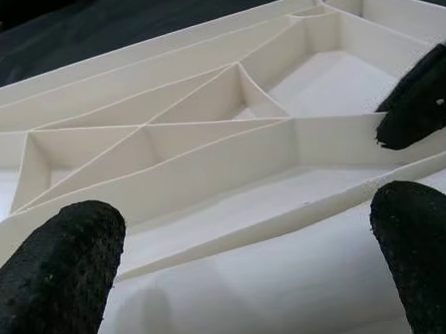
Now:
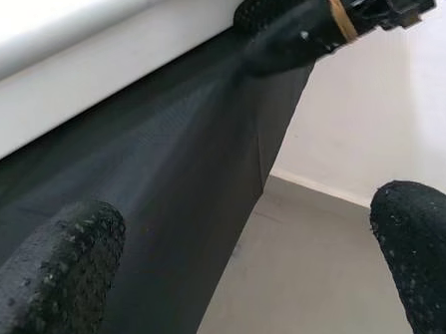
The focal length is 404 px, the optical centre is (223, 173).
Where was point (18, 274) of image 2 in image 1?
on the gripper
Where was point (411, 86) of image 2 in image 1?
out of view
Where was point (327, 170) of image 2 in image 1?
out of view
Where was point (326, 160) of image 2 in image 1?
out of view
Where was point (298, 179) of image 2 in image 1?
out of view
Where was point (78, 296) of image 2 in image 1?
on the gripper
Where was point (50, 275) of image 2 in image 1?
on the gripper
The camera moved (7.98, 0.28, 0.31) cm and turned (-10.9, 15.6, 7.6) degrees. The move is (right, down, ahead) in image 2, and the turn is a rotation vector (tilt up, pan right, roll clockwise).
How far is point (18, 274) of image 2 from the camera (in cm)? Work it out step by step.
Same point in image 1: it moves with the camera, so can't triangulate
Depth by eye: about 6.5 cm
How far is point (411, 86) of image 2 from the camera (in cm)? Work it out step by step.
Same point in image 1: out of view, so can't triangulate
Depth by eye: about 65.5 cm
